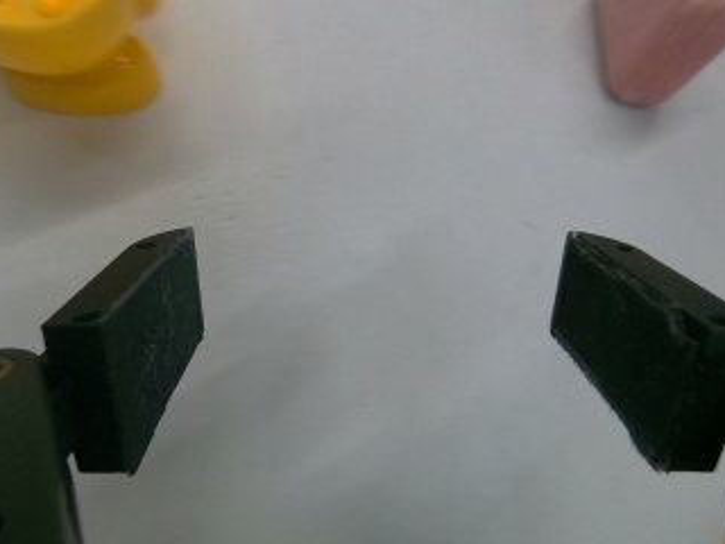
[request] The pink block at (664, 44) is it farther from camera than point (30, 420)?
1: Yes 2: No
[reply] 1
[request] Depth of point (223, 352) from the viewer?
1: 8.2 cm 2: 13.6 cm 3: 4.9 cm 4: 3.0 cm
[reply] 2
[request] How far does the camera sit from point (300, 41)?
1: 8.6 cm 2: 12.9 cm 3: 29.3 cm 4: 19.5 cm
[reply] 4
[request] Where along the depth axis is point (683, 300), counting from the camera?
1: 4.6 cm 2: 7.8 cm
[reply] 2
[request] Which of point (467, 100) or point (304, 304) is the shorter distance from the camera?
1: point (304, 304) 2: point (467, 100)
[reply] 1
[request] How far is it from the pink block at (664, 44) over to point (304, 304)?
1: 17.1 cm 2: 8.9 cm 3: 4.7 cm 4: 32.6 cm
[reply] 1
